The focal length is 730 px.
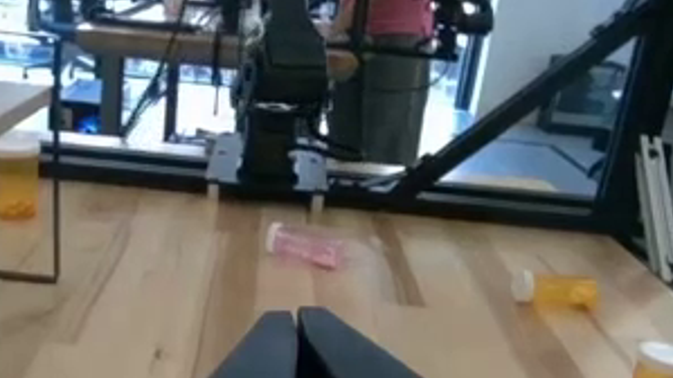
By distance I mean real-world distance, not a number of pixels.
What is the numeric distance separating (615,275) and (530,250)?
7.5cm

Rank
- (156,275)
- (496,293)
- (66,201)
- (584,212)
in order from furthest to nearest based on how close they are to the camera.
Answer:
(584,212) > (66,201) > (496,293) > (156,275)

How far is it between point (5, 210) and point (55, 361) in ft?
0.809

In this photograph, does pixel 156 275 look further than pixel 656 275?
No

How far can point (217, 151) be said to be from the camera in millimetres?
795

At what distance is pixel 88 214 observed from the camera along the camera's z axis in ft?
2.124

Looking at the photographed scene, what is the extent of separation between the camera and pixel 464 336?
1.764ft

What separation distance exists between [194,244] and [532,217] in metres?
0.364

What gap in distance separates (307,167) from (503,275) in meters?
0.230

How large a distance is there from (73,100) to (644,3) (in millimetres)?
2267

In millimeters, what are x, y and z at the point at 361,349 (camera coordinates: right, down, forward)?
(3, 19, 89)

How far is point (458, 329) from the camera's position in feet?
1.784

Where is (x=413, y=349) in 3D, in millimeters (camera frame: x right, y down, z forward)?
(50, 110, 507)

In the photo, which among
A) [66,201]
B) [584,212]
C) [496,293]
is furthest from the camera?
[584,212]

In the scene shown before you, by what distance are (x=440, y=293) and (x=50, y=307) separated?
0.993 ft

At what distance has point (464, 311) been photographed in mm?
575

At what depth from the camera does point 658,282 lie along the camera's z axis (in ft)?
2.283

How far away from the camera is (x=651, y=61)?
2.435 ft

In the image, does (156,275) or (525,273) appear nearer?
(156,275)

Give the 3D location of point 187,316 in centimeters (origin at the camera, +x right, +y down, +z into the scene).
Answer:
(-10.5, 8.9, 50.1)

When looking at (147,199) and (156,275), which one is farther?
(147,199)

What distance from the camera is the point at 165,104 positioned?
300.0cm

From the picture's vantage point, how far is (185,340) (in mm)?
467
